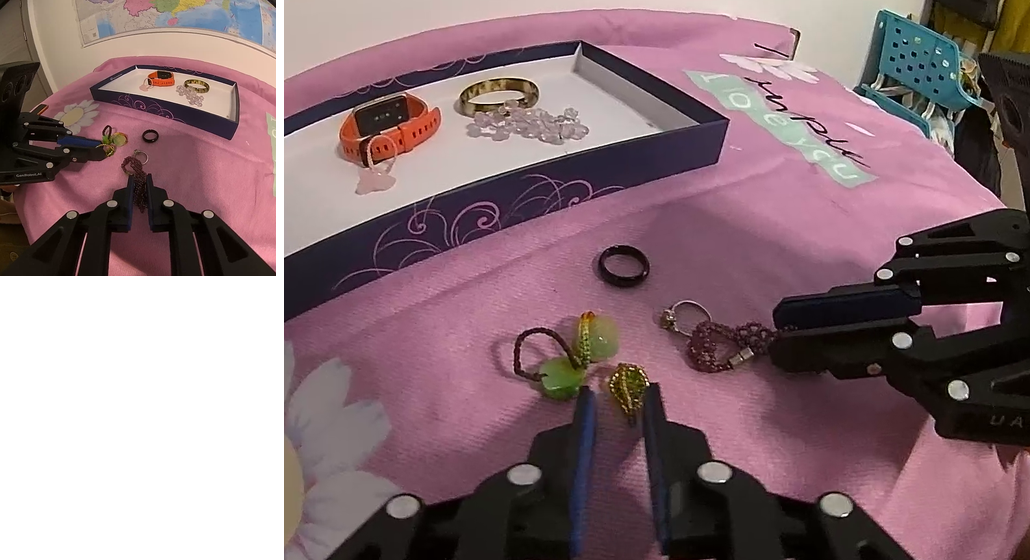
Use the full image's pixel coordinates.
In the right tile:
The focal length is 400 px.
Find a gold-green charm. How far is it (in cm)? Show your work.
Pixel: (628, 386)
Opposite edges: (619, 409), (634, 364)
Apparent size = √((634 - 619)² + (409 - 364)²) = 47 px
True size ≈ 1.6 cm
Distance = focal length × true size / apparent size = 400 × 1.6 / 47 = 13.6 cm
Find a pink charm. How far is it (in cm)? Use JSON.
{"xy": [374, 181], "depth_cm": 19.3}
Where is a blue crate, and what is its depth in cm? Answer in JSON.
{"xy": [916, 65], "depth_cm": 62.1}
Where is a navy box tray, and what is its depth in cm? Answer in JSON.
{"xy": [458, 220], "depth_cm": 16.3}
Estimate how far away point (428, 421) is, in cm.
12.1
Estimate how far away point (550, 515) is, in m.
0.068
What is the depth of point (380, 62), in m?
0.276
